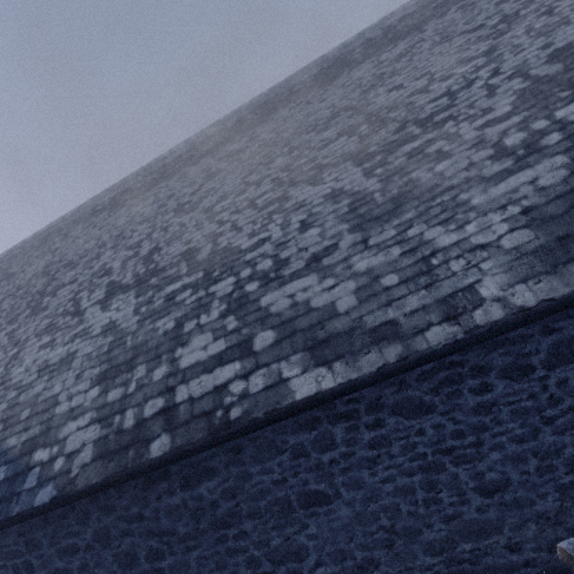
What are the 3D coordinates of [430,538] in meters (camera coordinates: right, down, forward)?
(1.55, 2.77, 5.54)

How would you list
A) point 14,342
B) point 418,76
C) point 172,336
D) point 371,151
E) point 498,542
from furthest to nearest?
point 14,342
point 418,76
point 371,151
point 172,336
point 498,542

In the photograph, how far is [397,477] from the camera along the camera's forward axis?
18.1 feet

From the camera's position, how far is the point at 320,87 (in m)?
10.9

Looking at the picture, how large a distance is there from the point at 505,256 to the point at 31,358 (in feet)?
28.3

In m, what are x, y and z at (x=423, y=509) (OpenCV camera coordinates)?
(1.49, 2.46, 5.52)

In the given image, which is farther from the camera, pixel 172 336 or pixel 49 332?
pixel 49 332

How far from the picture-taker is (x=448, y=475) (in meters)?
5.43

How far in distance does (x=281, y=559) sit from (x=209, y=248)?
499 centimetres

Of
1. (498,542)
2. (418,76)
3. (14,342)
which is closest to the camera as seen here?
(498,542)

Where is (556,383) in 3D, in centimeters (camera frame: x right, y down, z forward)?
(275, 96, 514)

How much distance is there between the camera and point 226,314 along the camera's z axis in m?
6.91

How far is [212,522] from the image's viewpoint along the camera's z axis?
600 centimetres

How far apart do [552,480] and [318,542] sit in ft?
8.73

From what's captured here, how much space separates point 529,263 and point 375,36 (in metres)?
8.22

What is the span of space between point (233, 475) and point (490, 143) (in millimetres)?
5836

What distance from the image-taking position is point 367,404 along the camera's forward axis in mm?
5502

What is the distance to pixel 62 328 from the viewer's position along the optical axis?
8920mm

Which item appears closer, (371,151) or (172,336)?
(172,336)

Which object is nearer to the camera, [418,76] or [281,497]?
[281,497]

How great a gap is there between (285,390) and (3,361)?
7.12 metres

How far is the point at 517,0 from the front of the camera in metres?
8.86

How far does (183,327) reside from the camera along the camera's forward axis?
7.18m
